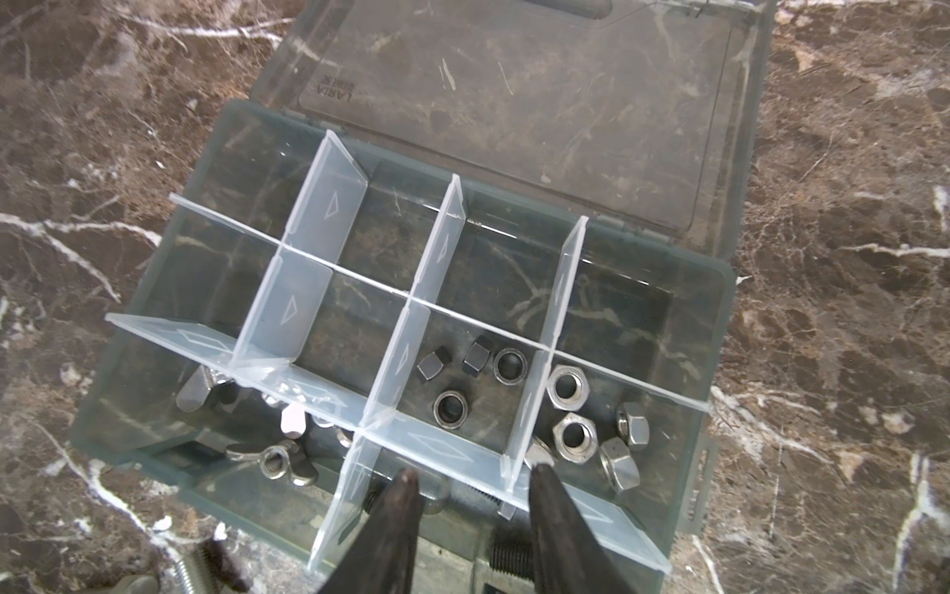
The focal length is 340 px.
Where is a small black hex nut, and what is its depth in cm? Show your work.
Position in the image: (437, 360)
Edges: (420, 375), (447, 351)
Span in pixels = √((447 − 420)² + (375 − 351)²) = 36 px
True span ≈ 2.0 cm
Depth = focal length × true span / span in pixels = 340 × 2.0 / 36 = 18.9 cm
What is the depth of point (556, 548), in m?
0.066
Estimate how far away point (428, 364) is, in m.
0.193
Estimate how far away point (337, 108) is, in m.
0.246
